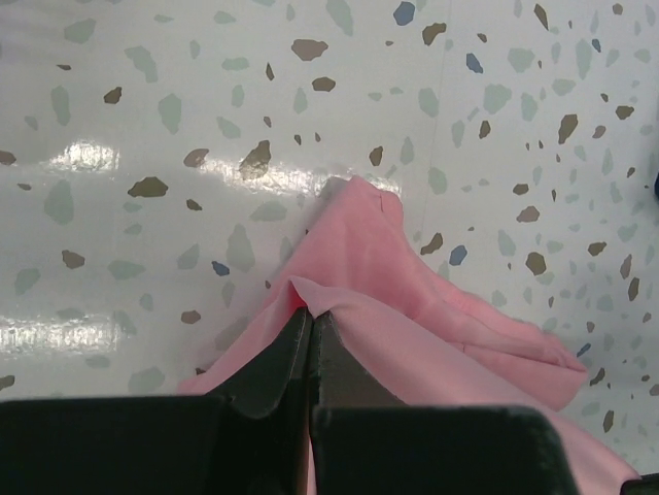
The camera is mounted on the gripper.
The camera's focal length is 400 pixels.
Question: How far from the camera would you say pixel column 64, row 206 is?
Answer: Pixel column 64, row 206 sits about 0.198 metres away.

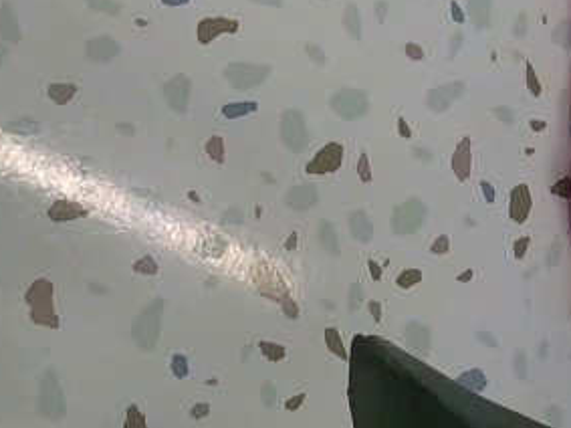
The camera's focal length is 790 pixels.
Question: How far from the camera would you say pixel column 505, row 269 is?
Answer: Pixel column 505, row 269 sits about 0.395 metres away.

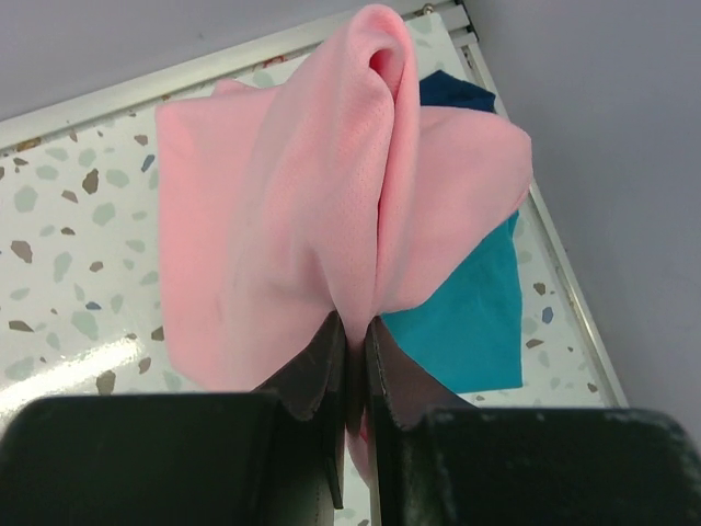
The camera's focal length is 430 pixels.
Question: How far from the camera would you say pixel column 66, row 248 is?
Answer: Pixel column 66, row 248 sits about 0.340 metres away.

